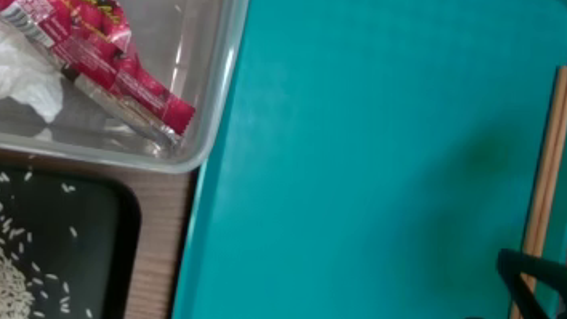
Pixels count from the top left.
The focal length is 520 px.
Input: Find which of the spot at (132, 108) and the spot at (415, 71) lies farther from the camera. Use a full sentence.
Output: Between the spot at (132, 108) and the spot at (415, 71), the object deeper in the scene is the spot at (415, 71).
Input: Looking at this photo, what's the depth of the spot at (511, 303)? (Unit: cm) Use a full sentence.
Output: From the lens, the spot at (511, 303) is about 45.0 cm away.
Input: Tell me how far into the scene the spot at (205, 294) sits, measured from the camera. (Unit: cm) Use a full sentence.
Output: In this image, the depth of the spot at (205, 294) is roughly 35.8 cm.
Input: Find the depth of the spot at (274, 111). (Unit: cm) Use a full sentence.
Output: Measured from the camera, the spot at (274, 111) is 36.9 cm away.
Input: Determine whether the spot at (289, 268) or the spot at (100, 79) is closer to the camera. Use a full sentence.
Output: Depth-wise, of the spot at (289, 268) and the spot at (100, 79), the nearer is the spot at (100, 79).
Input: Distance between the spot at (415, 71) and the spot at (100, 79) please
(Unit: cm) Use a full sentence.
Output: Measured point to point, the spot at (415, 71) and the spot at (100, 79) are 23.9 cm apart.
